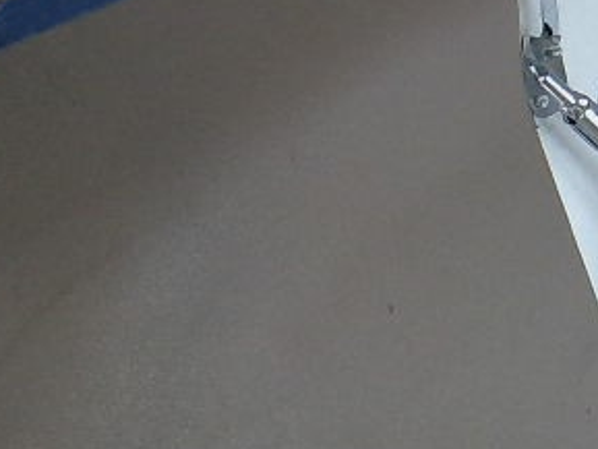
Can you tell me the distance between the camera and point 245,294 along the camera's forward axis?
0.855ft

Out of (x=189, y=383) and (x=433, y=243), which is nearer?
(x=189, y=383)

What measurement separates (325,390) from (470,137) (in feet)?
0.379

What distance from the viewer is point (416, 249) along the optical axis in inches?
12.39

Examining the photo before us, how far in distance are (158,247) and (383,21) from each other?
12.1cm

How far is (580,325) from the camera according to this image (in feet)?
1.238

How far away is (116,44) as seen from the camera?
244 millimetres

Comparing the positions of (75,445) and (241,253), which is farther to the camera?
(241,253)

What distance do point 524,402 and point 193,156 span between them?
0.163m

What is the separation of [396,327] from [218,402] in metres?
0.076

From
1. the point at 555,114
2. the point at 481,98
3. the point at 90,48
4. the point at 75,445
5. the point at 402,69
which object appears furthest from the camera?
the point at 555,114

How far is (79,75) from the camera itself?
235 millimetres

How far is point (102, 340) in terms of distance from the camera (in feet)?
0.744

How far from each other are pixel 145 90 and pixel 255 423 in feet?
0.302

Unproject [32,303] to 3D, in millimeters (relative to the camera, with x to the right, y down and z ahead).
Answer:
(-61, 18, 216)

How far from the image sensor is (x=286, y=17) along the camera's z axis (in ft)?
0.944

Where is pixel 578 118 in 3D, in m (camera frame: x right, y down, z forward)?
(0.163, -0.061, 0.575)

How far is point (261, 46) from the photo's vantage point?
27.9 cm

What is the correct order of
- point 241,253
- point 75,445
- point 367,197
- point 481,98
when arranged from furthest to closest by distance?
point 481,98 > point 367,197 > point 241,253 > point 75,445

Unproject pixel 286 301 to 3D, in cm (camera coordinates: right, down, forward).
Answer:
(-0.4, 2.2, 27.1)

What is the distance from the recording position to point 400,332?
0.995ft

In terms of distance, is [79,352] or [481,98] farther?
[481,98]
